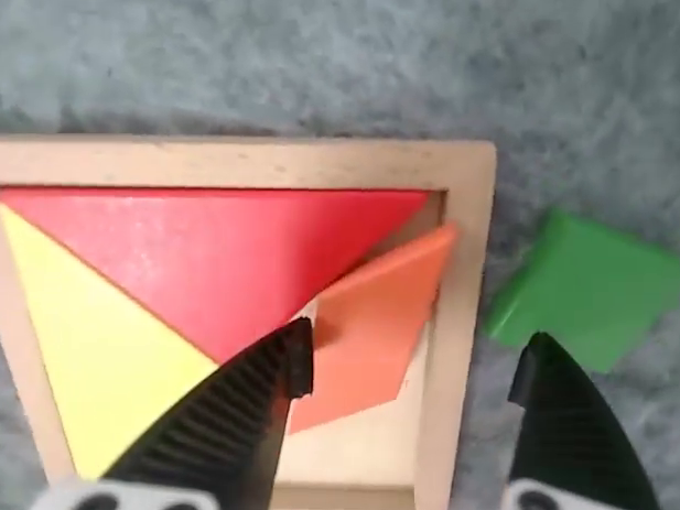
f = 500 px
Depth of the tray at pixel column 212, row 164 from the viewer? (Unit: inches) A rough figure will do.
Roughly 4in from the viewpoint.

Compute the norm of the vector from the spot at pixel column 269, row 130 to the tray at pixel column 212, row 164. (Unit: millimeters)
I get 16mm.

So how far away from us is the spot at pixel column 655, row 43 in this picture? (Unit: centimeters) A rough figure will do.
It's about 11cm away.

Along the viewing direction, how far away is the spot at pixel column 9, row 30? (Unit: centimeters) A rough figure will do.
The camera is 11cm from the spot at pixel column 9, row 30.

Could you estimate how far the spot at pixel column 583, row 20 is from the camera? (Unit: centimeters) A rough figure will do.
Its depth is about 11cm.

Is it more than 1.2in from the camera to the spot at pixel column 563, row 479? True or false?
True.

